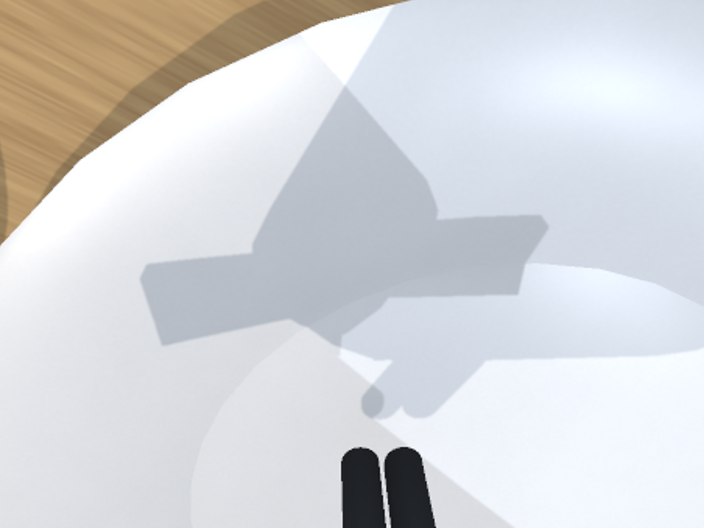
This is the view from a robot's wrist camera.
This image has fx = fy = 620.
Q1. Between the spot at pixel x=209, y=508 and the spot at pixel x=239, y=354, which is nearer the lens? Answer in a sentence.
A1. That's the spot at pixel x=239, y=354.

Q2. How far is the plate @ x=427, y=293 from where the picture was taken? Use centimetres. Tell me briefly.
A2. Close to 12 cm.

Q3. For this image, determine the depth of the spot at pixel x=254, y=306. Use centimetres. Tell me briefly.
A3. Roughly 12 cm from the viewpoint.

Q4. From the camera's point of view, which is nearer: the spot at pixel x=299, y=128 or the spot at pixel x=573, y=402? Answer in a sentence.
A4. The spot at pixel x=299, y=128 is closer to the camera.

Q5. depth of the spot at pixel x=16, y=147
Use centimetres. Tell me briefly.
A5. Approximately 11 cm.

Q6. Distance from the plate @ x=427, y=293 to the spot at pixel x=335, y=508? Use centimetres. Tell me briefly.
A6. Straight line: 6 cm.

Q7. what depth is the spot at pixel x=335, y=508 at
Use centimetres. Tell me briefly.
A7. Around 15 cm.

